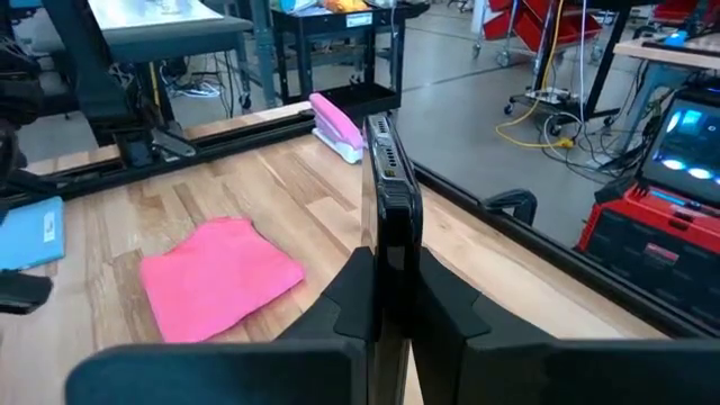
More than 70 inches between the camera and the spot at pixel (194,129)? No
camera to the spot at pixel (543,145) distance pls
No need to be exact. 2.56 metres
